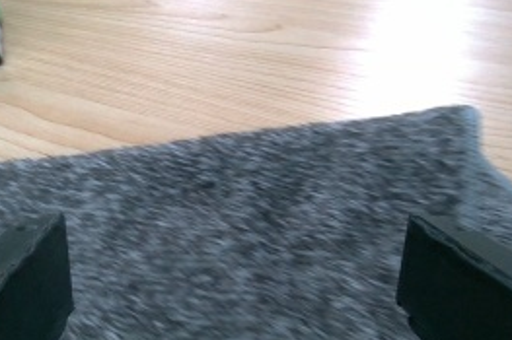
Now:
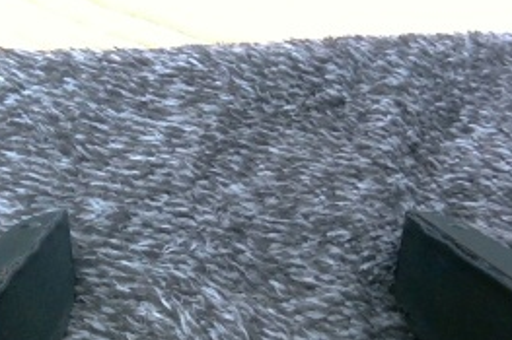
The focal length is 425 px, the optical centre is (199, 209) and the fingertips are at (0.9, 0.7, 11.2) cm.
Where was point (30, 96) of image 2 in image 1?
out of view
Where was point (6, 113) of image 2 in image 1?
out of view
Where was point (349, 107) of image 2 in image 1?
[218, 188]
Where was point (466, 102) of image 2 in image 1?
[308, 176]
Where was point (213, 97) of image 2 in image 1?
[116, 189]
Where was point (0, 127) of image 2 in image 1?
out of view
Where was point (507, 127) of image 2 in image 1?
[337, 193]
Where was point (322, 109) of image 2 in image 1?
[197, 191]
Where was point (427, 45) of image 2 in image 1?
[276, 137]
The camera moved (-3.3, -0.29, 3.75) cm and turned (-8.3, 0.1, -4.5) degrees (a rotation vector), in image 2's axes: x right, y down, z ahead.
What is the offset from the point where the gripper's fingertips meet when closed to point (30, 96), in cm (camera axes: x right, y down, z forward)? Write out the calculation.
In image 1: out of view, so can't triangulate
Estimated depth ≈ 12.3 cm
Right of the camera = (x - centre x) * depth / focal length = (30 - 199) * 12.3 / 425 = -4.9 cm
Down from the camera = (y - centre y) * depth / focal length = (96 - 209) * 12.3 / 425 = -3.3 cm
From the fingertips = (right, down, depth) - fingertips = (-4.9, -3.3, 12.3) - (0.9, 0.7, 11.2) = (-5.8, -4.0, 1.1) cm
Between the fingers? no
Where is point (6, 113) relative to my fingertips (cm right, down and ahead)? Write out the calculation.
In image 1: out of view, so can't triangulate
Estimated depth ≈ 12.2 cm
Right of the camera = (x - centre x) * depth / focal length = (6 - 199) * 12.2 / 425 = -5.5 cm
Down from the camera = (y - centre y) * depth / focal length = (113 - 209) * 12.2 / 425 = -2.8 cm
From the fingertips = (right, down, depth) - fingertips = (-5.5, -2.8, 12.2) - (0.9, 0.7, 11.2) = (-6.4, -3.5, 1.0) cm
Between the fingers? no
